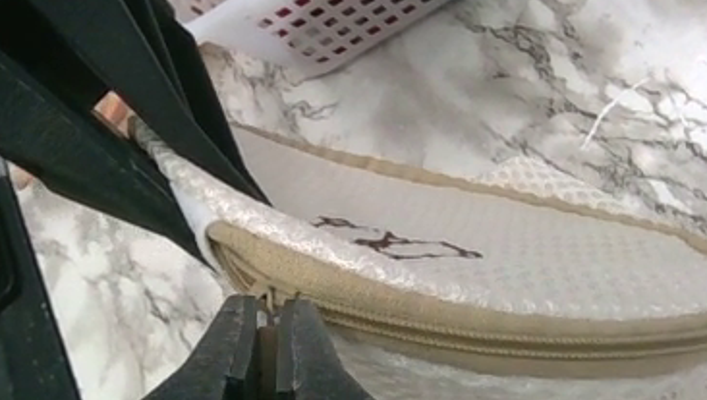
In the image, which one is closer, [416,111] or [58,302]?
[416,111]

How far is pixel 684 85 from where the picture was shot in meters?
0.351

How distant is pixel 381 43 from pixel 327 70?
0.106 feet

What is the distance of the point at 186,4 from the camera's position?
41.3cm

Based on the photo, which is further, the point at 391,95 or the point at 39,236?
the point at 39,236

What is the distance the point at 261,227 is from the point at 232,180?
29mm

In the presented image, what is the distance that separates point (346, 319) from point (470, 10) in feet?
1.004

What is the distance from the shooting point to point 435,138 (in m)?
0.408

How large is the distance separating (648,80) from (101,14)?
25.9cm

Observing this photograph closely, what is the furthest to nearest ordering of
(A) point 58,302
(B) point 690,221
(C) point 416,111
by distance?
(A) point 58,302 > (C) point 416,111 > (B) point 690,221

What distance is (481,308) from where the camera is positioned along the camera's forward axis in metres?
0.149

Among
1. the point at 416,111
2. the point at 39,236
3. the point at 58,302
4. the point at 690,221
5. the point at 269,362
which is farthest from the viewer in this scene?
the point at 39,236

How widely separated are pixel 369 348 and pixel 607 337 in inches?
1.69

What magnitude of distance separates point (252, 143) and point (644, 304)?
11.8 centimetres

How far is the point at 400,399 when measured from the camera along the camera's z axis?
0.515 feet

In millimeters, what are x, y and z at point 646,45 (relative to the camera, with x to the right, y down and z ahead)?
(125, -67, 367)

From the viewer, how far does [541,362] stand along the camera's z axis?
0.496ft

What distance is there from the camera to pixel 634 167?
1.142 ft

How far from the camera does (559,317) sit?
15.2 cm

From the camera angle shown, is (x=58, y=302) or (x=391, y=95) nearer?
(x=391, y=95)

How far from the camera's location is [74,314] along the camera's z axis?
1.625 feet

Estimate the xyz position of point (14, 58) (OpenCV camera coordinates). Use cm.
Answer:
(-7.3, -3.0, 17.5)

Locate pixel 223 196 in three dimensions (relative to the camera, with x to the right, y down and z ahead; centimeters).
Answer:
(-2.7, -0.1, 16.9)
